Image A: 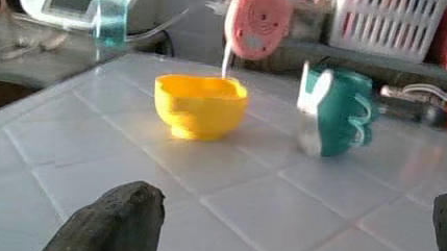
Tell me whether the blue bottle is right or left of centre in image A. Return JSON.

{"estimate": "left"}

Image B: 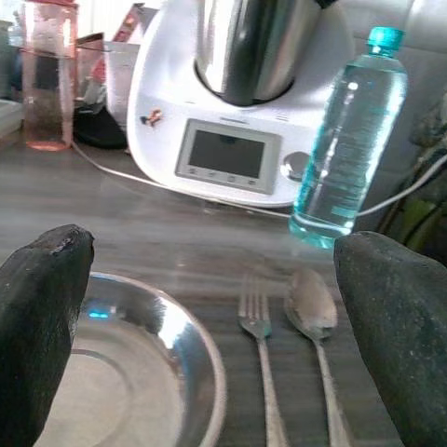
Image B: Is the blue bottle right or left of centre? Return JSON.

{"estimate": "right"}

